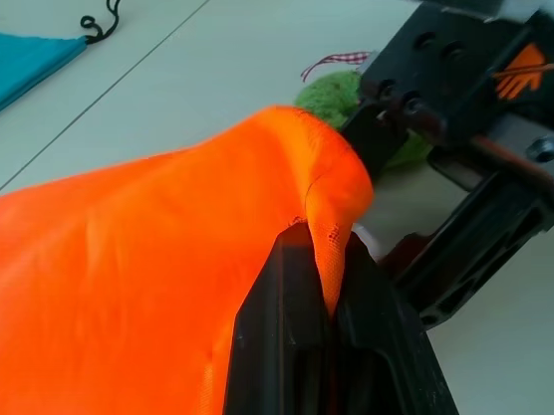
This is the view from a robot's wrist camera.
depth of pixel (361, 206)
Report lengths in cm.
9.1 cm

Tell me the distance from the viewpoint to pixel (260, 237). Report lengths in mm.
112 mm

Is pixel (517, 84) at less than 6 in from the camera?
yes

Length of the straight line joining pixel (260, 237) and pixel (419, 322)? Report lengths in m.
0.055 m

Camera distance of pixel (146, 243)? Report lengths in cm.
12.4 cm

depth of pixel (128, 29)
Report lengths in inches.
15.2 in

